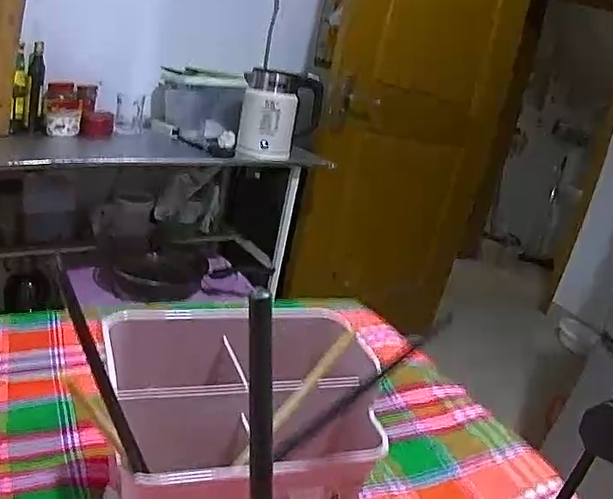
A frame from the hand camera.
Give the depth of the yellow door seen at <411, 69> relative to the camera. 1.68 m
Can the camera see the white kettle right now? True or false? true
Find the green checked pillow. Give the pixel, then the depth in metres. not found
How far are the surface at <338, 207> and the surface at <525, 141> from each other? 2.48 m
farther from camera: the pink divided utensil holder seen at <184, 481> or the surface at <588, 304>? the surface at <588, 304>
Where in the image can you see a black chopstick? <260, 393>
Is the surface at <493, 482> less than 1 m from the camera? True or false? true
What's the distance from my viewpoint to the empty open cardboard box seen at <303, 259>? empty open cardboard box not found
